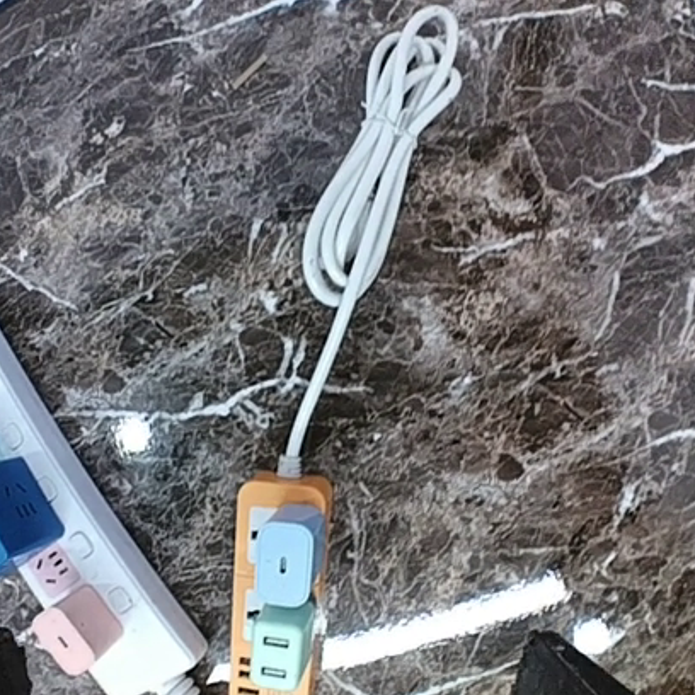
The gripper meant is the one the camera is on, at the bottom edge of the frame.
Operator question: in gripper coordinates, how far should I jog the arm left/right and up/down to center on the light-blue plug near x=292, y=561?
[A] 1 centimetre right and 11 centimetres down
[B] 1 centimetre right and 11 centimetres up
A
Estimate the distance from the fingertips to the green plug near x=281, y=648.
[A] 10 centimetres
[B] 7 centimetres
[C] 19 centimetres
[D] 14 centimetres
C
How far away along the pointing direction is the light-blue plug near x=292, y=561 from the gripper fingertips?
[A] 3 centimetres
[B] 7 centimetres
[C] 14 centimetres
C
